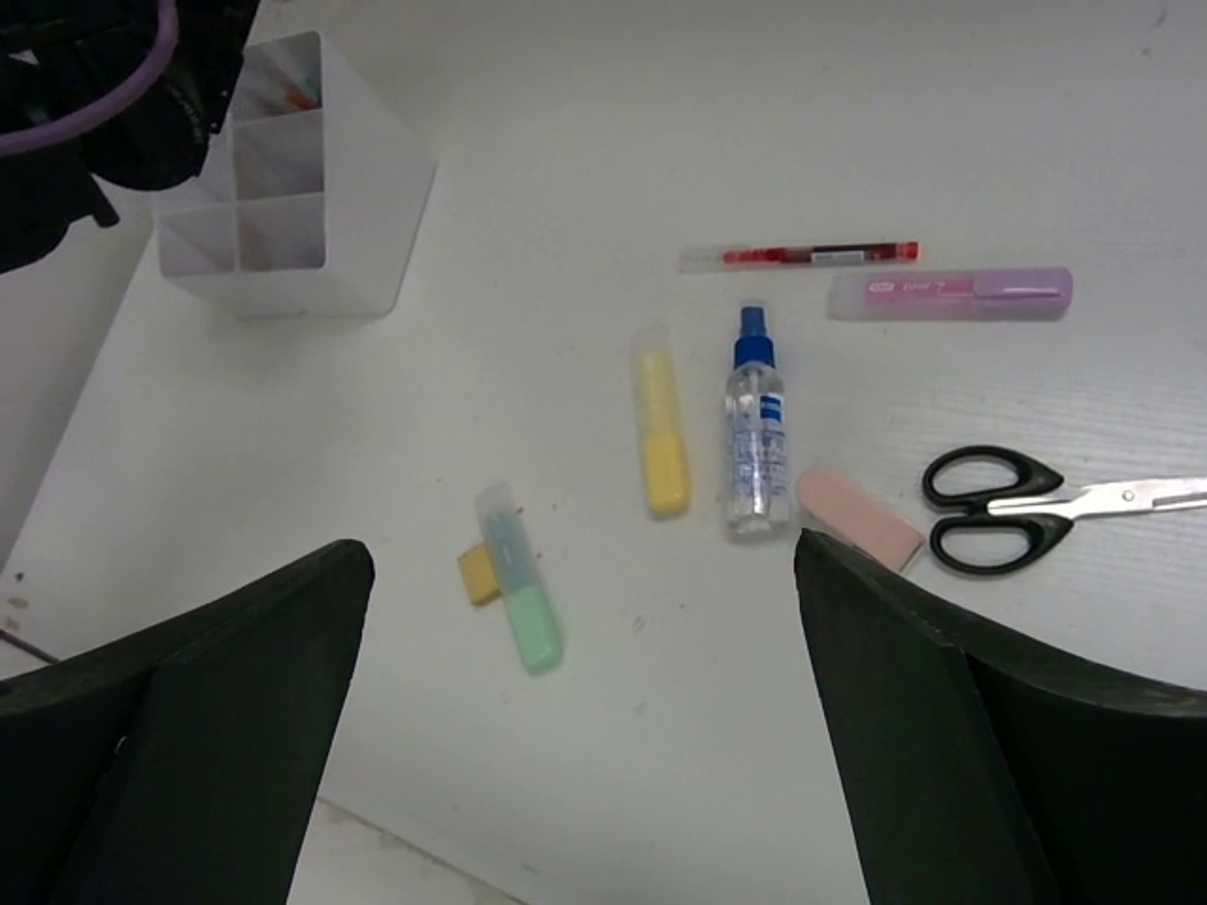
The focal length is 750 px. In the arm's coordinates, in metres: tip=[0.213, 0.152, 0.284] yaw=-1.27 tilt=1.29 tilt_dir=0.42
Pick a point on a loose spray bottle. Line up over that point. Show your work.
Loose spray bottle: at (760, 438)
Going straight down, the gripper lands at: (813, 679)
Error right in the picture ≈ -0.008 m
Error up in the picture ≈ 0.120 m
Picture right, in the arm's axes = (cos(yaw), sin(yaw)) = (cos(-1.27), sin(-1.27)) = (0.296, -0.955)
Picture up, in the arm's axes = (-sin(yaw), cos(yaw)) = (0.955, 0.296)
Move = error right * picture right + error up * picture up = -0.008 * (0.296, -0.955) + 0.120 * (0.955, 0.296) = (0.112, 0.043) m
New position = tip + move = (0.213, 0.152) + (0.112, 0.043) = (0.325, 0.195) m
Length of the move = sqrt(0.112^2 + 0.043^2) = 0.120 m
Lined up before the move (within 0.02 m)? 0.120 >= 0.02, so no
